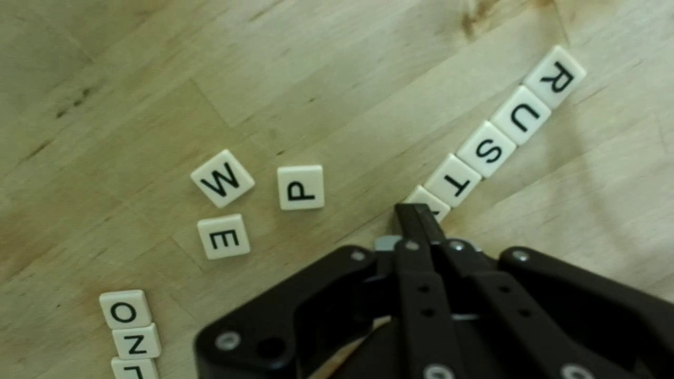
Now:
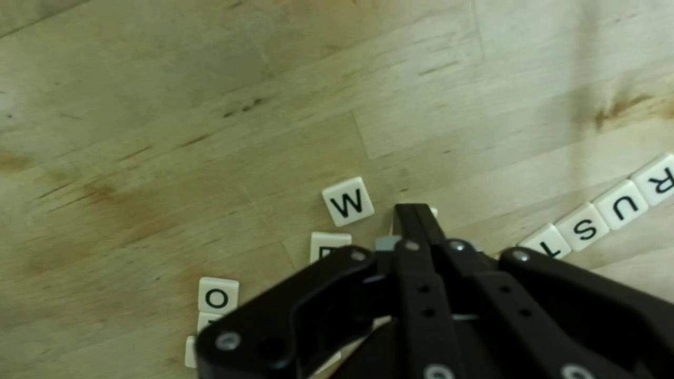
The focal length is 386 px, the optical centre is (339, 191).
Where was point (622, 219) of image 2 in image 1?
[526, 130]
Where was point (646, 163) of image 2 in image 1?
[535, 62]
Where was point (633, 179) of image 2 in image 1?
[524, 83]
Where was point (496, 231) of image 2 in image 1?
[397, 175]
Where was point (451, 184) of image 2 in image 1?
[329, 135]
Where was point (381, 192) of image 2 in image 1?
[257, 161]
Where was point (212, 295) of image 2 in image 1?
[118, 309]
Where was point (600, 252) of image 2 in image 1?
[515, 173]
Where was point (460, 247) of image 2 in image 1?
on the gripper
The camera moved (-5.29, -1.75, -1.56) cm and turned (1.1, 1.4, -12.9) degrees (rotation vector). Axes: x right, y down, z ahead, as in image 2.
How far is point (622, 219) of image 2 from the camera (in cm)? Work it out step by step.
In image 1: (526, 130)
Lens distortion: small
Without the rotation = (526, 130) rotated by (-1.1, -1.4, 12.9) degrees = (522, 180)
Disparity in x = 522 − 622 = -100 px
Pixels from centre = 522 − 339 = 183 px
Depth = (focal length × move right − pixels from centre × move ahead) / disparity = (386 × (-5.29) − 183 × (-1.56)) / (-100) = (-2041.94 − (-285.48)) / (-100) = -1756.46 / (-100) = 17.6 cm
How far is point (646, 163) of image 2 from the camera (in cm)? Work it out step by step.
In image 1: (535, 62)
Lens distortion: small
Without the rotation = (535, 62) rotated by (-1.1, -1.4, 12.9) degrees = (545, 117)
Disparity in x = 545 − 646 = -101 px
Pixels from centre = 545 − 339 = 206 px
Depth = (focal length × move right − pixels from centre × move ahead) / disparity = (386 × (-5.29) − 206 × (-1.56)) / (-101) = (-2041.94 − (-321.36)) / (-101) = -1720.58 / (-101) = 17.0 cm
